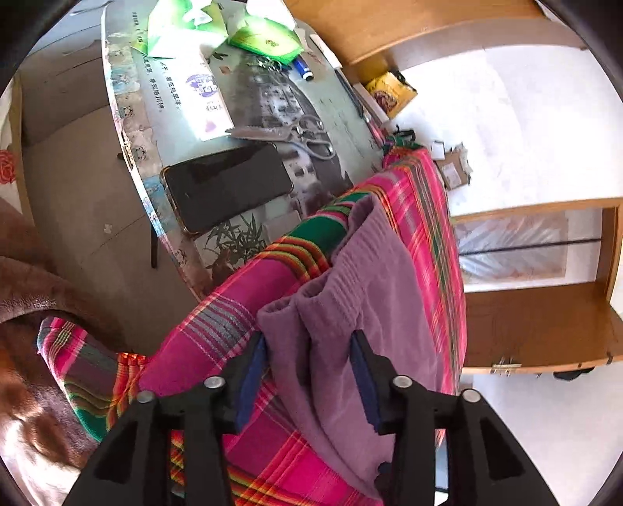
Operator: Guess how far the spot at 389,138 is from the lens. Tell me briefly.
Robot: 52.1 cm or so.
Operator: Guess how far the spot at 360,352 is from the lens. Tell me briefly.
Robot: 10.0 cm or so.
Operator: Guess how far the spot at 378,119 is from the lens. Tell me briefly.
Robot: 102.1 cm or so.
Operator: Guess how far the spot at 398,156 is from the lens. Tell me briefly.
Robot: 52.4 cm or so.
Operator: Guess how far the spot at 192,99 is from the lens. Tell me briefly.
Robot: 20.1 cm or so.
